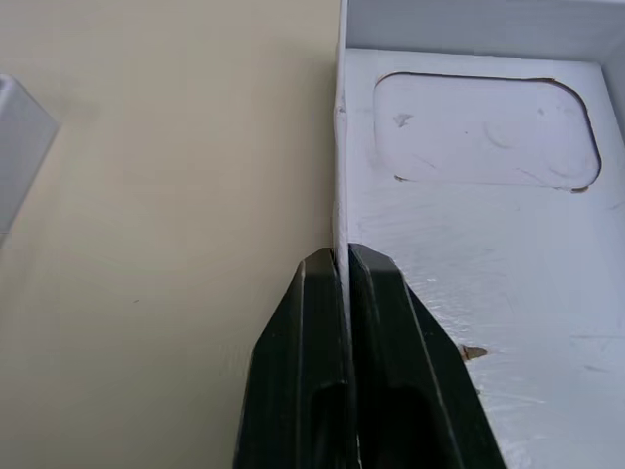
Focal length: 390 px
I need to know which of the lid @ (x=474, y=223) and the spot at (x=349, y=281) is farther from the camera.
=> the lid @ (x=474, y=223)
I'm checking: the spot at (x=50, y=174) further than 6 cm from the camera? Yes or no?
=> yes
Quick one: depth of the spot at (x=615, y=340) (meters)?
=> 0.105 m
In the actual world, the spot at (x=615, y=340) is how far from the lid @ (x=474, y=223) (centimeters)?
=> 4.8 cm
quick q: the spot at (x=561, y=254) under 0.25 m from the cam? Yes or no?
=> yes
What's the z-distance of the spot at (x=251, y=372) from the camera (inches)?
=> 2.4 in
